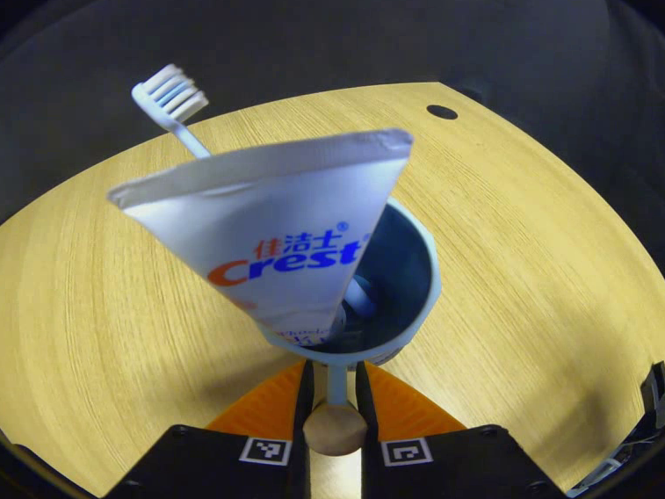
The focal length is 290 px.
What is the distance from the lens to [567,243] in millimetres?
281

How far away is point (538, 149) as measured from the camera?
0.398 metres

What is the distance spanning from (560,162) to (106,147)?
2.581 feet

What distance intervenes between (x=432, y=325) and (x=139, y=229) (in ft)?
1.095

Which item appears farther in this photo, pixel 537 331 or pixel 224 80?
pixel 224 80

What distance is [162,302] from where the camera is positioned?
22.9 centimetres

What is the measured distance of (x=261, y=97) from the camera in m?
0.356

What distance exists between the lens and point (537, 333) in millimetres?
220

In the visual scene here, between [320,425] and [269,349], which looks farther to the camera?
[269,349]

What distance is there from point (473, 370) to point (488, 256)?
0.135 m

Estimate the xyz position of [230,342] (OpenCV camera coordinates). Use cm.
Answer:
(-8.6, 9.0, 21.6)

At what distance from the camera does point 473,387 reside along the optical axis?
0.195 meters

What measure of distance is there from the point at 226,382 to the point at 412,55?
562 mm

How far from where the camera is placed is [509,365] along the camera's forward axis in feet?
0.672

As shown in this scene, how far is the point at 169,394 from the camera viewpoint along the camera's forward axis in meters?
0.182

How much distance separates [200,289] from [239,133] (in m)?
0.266

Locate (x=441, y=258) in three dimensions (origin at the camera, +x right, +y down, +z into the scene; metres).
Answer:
(0.109, 0.011, 0.265)

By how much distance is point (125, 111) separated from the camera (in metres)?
0.253

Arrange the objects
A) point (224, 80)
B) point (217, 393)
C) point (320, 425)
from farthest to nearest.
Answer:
point (224, 80), point (217, 393), point (320, 425)

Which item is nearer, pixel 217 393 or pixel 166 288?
pixel 217 393

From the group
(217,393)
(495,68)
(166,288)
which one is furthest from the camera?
(495,68)

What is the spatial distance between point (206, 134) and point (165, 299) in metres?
0.281

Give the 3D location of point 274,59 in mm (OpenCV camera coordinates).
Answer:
(-77, -290, 290)
